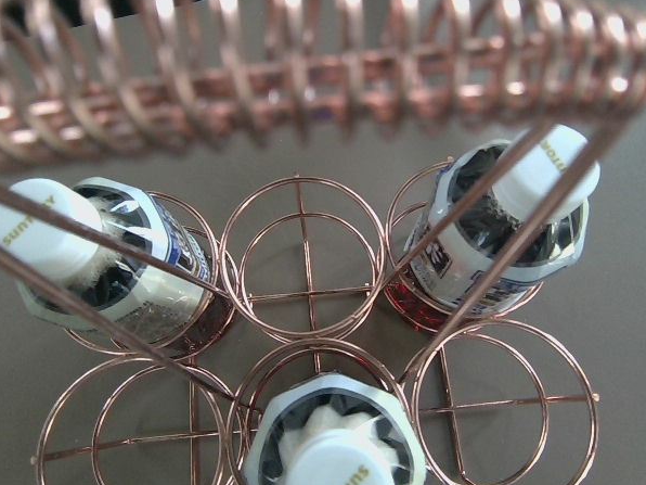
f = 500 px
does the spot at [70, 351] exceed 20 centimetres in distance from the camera Yes.
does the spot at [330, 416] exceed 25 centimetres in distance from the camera No.
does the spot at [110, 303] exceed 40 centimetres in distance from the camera No.
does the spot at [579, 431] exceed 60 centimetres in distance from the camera No.
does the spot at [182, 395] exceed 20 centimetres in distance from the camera Yes.
